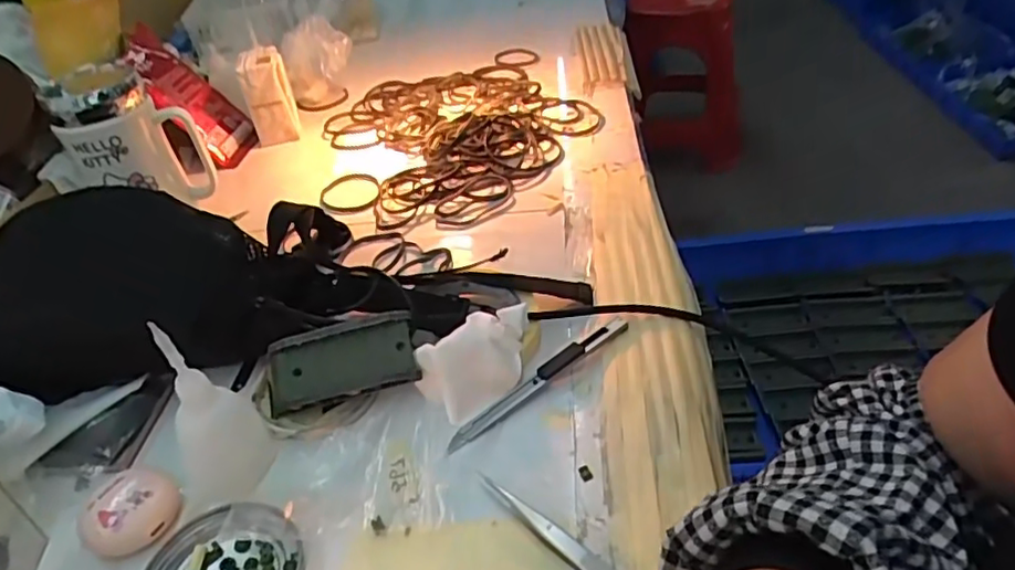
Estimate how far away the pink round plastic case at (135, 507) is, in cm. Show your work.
Opposite edges: (85, 546), (170, 477)
Actual size across the line of sight: about 5.9 cm
Size in pixels = sqrt((170 - 85)^2 + (546 - 477)^2) = 109 px
Focal length: about 670 px
Distance = focal length * actual size / size in pixels = 670 * 5.9 / 109 = 36.3 cm
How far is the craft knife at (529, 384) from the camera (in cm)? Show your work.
Opposite edges: (447, 448), (623, 319)
Actual size across the line of sight: about 13.3 cm
Size in pixels = sqrt((623 - 447)^2 + (448 - 319)^2) = 218 px
Distance = focal length * actual size / size in pixels = 670 * 13.3 / 218 = 40.9 cm
